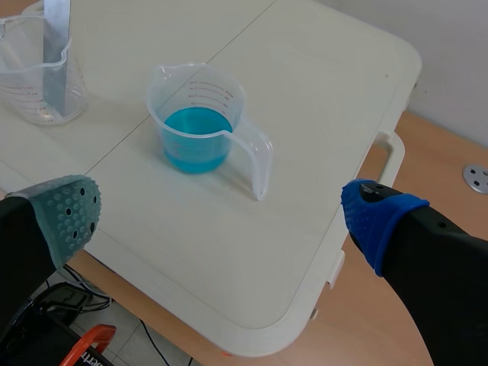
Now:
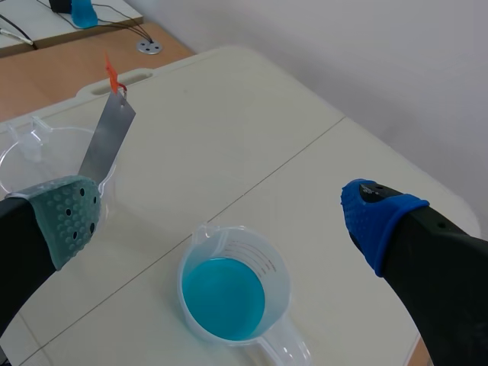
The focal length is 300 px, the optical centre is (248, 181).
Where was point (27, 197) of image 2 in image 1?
on the gripper
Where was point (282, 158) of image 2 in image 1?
[231, 33]
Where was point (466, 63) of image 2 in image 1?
out of view
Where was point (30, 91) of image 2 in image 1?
out of view
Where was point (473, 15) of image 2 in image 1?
out of view
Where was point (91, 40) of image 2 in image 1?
out of view
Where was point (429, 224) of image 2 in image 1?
on the gripper
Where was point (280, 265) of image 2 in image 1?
[235, 89]
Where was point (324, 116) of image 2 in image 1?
out of view
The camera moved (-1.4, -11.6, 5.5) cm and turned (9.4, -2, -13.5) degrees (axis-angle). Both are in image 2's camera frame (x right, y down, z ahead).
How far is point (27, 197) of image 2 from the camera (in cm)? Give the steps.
Match in image 1: it moves with the camera, so can't triangulate
Depth by eye ≈ 8.0 cm
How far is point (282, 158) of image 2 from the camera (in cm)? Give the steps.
Match in image 1: (231, 33)
Lens distortion: small
With the camera's turn undone = (231, 33) rotated by (-9.4, 2, 13.5) degrees = (269, 91)
Shift in y = 91 - 158 = -67 px
Pixels from centre = 91 - 181 = -90 px
Depth = (focal length × move down - pixels from centre × move ahead) / shift = (300 × (-11.6) - (-90) × 5.5) / (-67) = (-3480 - (-495)) / (-67) = -2985 / (-67) = 44.6 cm
